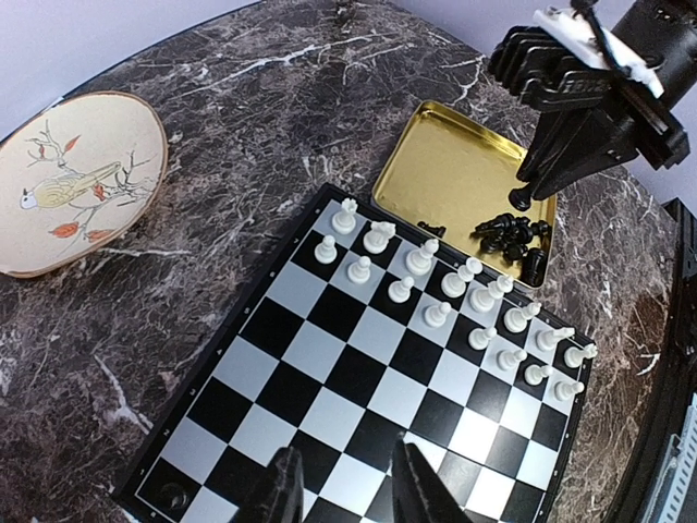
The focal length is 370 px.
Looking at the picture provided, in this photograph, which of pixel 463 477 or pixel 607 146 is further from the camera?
pixel 463 477

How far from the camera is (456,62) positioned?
0.46 meters

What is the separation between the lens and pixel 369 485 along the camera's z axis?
204 mm

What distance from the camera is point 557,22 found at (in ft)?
0.36

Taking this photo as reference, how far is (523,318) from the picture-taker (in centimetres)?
26.2

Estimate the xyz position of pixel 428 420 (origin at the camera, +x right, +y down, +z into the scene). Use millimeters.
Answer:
(59, 104, 229)

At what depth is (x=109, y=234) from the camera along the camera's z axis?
0.24 m

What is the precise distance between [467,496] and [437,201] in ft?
0.81

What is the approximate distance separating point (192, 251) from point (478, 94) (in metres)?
0.40

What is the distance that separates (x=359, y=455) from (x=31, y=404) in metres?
0.24

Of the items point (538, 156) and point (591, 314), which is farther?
point (591, 314)

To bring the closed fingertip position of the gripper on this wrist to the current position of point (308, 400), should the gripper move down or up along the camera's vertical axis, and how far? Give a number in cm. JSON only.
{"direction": "down", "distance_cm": 3.2}

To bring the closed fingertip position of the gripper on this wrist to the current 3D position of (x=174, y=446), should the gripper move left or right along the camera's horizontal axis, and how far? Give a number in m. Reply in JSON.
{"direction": "left", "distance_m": 0.103}

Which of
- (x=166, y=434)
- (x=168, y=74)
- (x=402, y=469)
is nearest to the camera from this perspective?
(x=402, y=469)

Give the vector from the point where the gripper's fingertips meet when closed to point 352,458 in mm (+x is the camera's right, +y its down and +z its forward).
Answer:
(6, 67, 119)

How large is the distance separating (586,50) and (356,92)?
1.022 ft

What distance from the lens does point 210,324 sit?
0.821ft

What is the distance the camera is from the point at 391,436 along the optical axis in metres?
0.22

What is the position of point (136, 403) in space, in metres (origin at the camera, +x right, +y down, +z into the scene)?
(-0.137, 0.095, 0.216)

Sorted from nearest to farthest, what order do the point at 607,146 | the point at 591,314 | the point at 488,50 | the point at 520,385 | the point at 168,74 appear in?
the point at 607,146
the point at 520,385
the point at 591,314
the point at 168,74
the point at 488,50

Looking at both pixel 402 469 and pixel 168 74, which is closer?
pixel 402 469

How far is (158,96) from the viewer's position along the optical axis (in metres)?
0.34

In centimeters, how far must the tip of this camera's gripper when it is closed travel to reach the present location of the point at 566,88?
14.8

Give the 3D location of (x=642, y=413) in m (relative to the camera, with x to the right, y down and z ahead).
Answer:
(0.306, 0.152, 0.270)

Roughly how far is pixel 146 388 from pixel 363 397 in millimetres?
147

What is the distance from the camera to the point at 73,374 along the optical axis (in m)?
0.21

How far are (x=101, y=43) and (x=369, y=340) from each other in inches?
17.98
